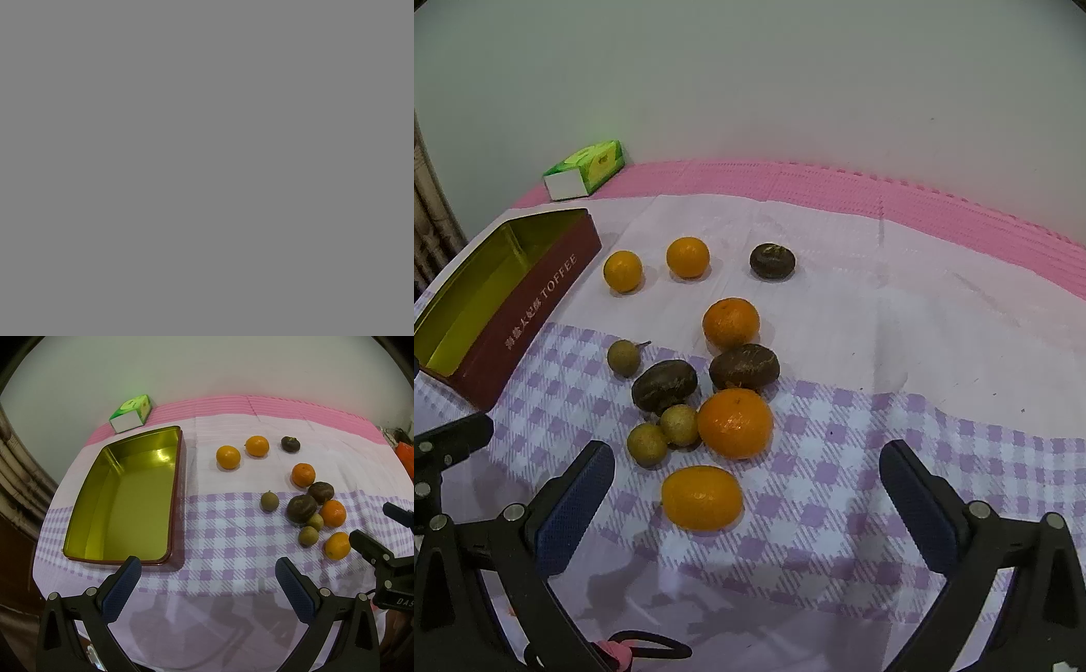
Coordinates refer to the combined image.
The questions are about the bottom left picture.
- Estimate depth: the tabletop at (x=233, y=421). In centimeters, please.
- roughly 32.1 centimeters
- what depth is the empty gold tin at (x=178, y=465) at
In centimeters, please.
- roughly 20.0 centimeters
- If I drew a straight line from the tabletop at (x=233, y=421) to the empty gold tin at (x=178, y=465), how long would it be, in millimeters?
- roughly 212 millimeters
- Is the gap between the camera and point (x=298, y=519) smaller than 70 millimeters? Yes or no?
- no
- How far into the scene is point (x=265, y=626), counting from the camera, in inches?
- roughly 5.2 inches
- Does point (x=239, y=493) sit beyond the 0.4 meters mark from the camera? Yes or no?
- no
